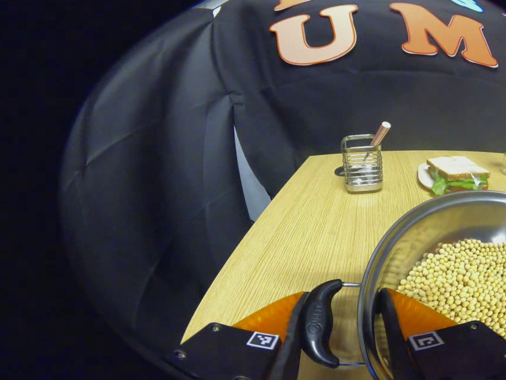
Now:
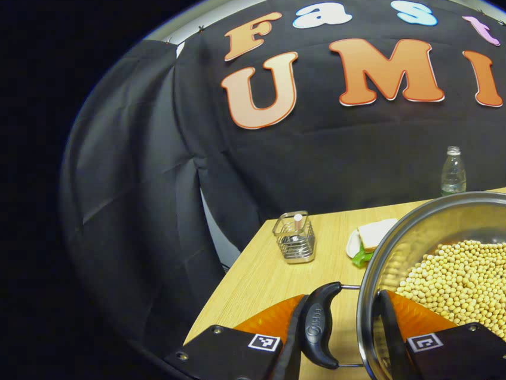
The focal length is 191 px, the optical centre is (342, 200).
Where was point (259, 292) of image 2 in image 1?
[320, 225]
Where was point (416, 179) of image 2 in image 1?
[469, 134]
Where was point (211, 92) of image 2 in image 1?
[254, 38]
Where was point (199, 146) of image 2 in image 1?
[237, 83]
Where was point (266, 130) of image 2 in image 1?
[320, 66]
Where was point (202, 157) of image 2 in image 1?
[240, 94]
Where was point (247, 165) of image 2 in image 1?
[291, 102]
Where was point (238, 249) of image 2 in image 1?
[269, 193]
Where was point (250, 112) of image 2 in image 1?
[302, 50]
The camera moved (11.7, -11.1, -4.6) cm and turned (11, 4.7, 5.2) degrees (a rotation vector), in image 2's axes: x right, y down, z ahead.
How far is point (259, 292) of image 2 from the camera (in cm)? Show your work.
Match in image 1: (320, 225)
Lens distortion: too large to triangulate
Estimated depth ≈ 32.1 cm
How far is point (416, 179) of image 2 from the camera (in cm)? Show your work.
Match in image 1: (469, 134)
Lens distortion: too large to triangulate
Estimated depth ≈ 67.6 cm
